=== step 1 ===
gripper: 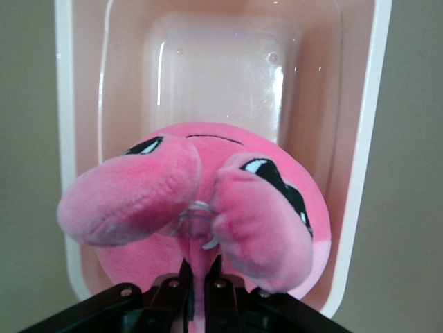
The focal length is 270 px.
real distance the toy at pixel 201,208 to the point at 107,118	18.1 centimetres
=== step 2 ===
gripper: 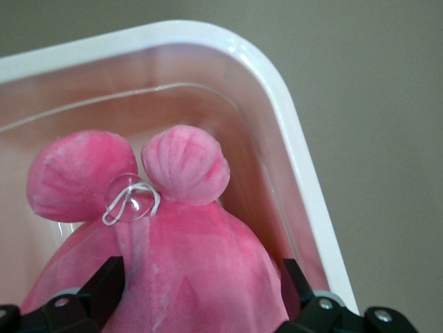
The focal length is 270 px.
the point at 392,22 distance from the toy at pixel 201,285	36.3 centimetres
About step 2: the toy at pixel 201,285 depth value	14.5 centimetres
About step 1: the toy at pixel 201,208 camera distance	12.7 centimetres
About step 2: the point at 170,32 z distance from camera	14.6 centimetres
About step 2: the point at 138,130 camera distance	26.6 centimetres
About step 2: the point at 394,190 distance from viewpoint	30.2 centimetres
